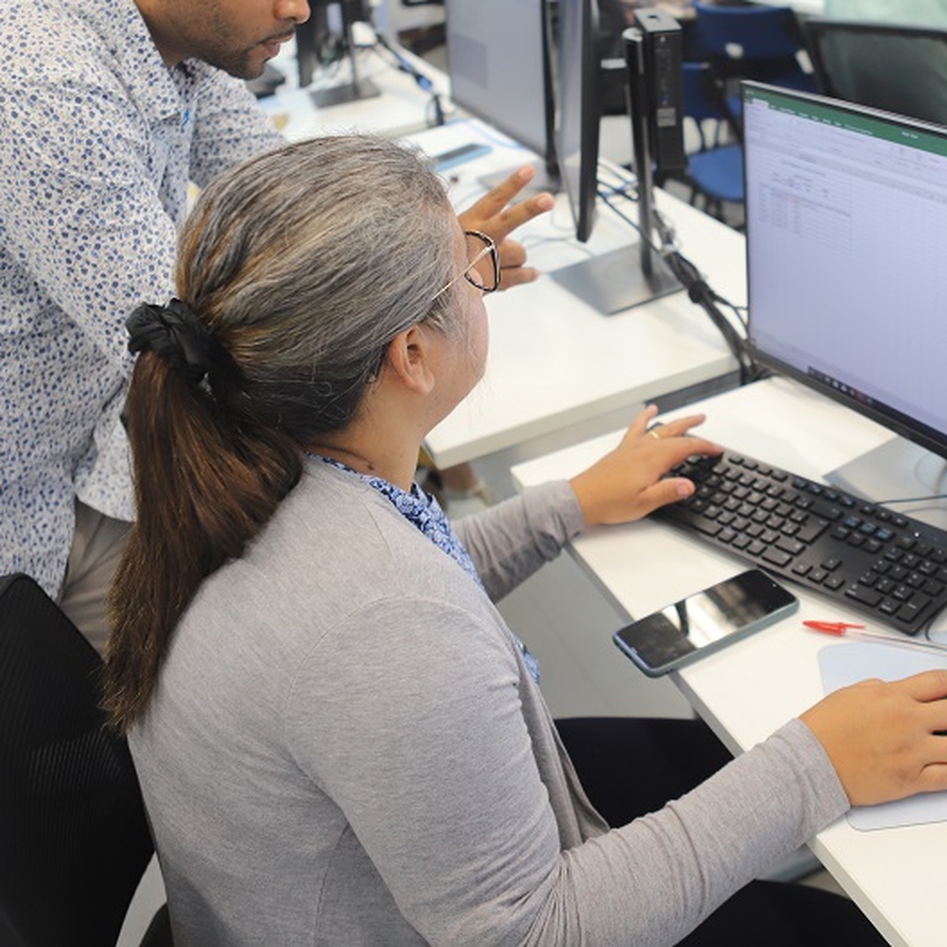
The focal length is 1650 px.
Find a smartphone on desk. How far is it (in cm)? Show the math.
Position in the image: (703, 623)
Edge pixels: (625, 653), (788, 590)
Size in the image = √((788 - 625)² + (653 - 590)²) = 175 px
Physical size ≈ 15.5 cm
Depth = focal length · physical size / size in the image = 1650 · 15.5 / 175 = 146.1 cm
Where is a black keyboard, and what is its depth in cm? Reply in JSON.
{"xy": [827, 540], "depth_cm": 153.8}
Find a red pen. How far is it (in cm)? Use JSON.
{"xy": [883, 637], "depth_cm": 142.7}
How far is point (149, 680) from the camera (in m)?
1.176
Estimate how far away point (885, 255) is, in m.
1.549
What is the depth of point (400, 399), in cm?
123.6
